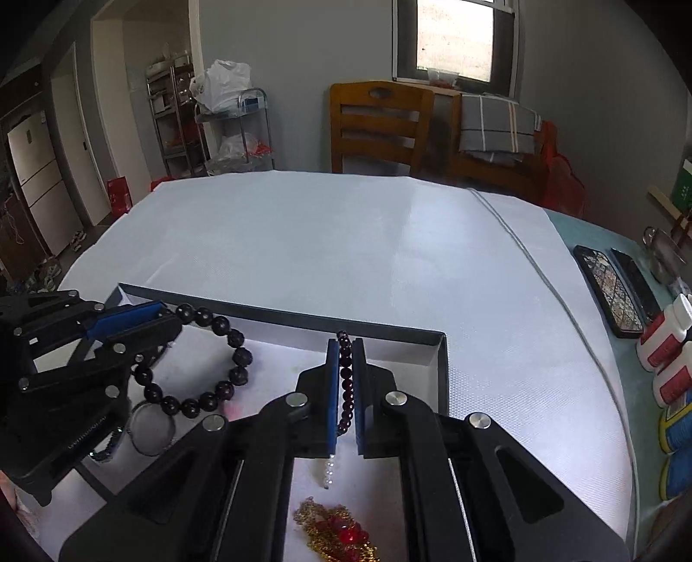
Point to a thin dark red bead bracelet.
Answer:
(347, 388)

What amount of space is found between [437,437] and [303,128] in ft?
4.034

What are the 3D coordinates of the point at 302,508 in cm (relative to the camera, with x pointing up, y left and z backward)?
(-13.1, 2.3, -11.3)

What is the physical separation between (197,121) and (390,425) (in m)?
1.362

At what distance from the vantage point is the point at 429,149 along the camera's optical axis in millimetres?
905

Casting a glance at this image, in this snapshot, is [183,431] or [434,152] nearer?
[183,431]

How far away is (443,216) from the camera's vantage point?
0.328 meters

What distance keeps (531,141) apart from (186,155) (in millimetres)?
2423

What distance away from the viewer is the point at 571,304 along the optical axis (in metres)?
0.213

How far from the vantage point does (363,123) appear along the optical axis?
910 millimetres

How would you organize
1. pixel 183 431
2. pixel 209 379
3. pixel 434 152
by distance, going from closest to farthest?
1. pixel 183 431
2. pixel 209 379
3. pixel 434 152

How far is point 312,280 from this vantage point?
251mm

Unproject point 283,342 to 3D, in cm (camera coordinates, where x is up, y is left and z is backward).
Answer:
(-4.4, 4.4, -19.2)

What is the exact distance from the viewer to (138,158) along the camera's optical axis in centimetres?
157.7

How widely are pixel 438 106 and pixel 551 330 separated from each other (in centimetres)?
92.8

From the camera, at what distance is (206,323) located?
0.527ft

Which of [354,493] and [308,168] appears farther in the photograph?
[308,168]

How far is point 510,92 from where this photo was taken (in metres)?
0.744
